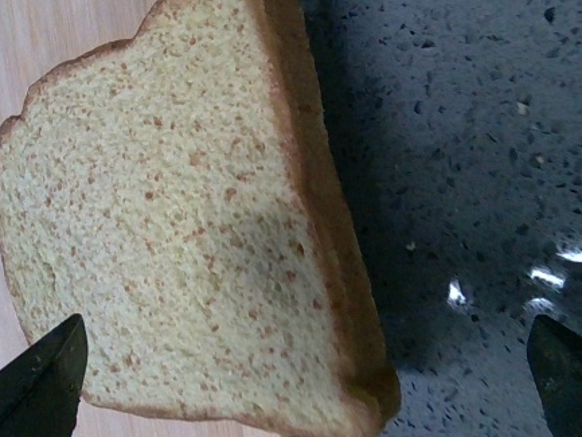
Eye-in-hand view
From point (328,289), how far is point (524,70)? Use inches. Just the number.
=> 2.4
Order point (71,260) and point (516,276) by distance to the camera: which is closest?
=> point (516,276)
Quick sanity check: point (524,70) more than 3 inches out from the camera?
=> Yes
Is point (131,424) nearer to the camera than point (69,78), or the other way round?
=> point (69,78)
Measure point (131,424) to point (344,347), straight line. Use inches. Just the number.
=> 4.4
Say how far point (71,260) is from point (516,276). Use inches. Just the number.
=> 5.3
Compute the depth of point (328,289) in camera coordinates. Use inches. Just the number.
=> 4.6
